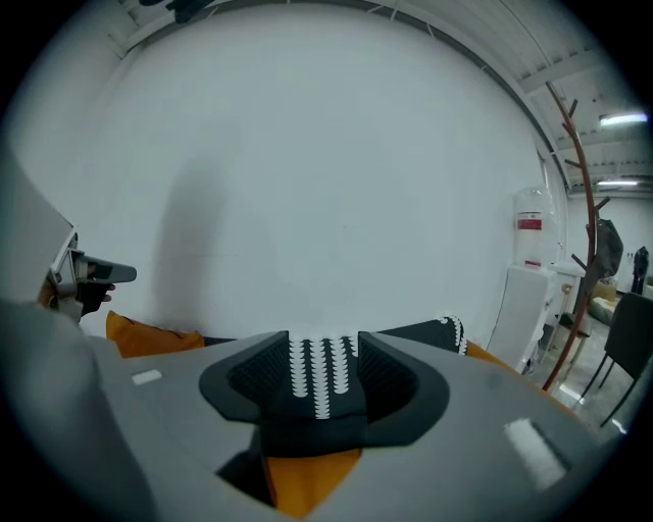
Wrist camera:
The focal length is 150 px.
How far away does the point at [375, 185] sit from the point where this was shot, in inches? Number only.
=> 17.7
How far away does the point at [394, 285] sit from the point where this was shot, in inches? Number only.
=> 19.7
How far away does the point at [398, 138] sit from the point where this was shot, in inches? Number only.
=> 17.3
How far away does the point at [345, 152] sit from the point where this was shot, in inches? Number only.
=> 16.8
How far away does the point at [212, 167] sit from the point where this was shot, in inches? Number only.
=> 15.1
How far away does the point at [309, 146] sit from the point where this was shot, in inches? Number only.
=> 16.2
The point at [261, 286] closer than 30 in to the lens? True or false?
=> true
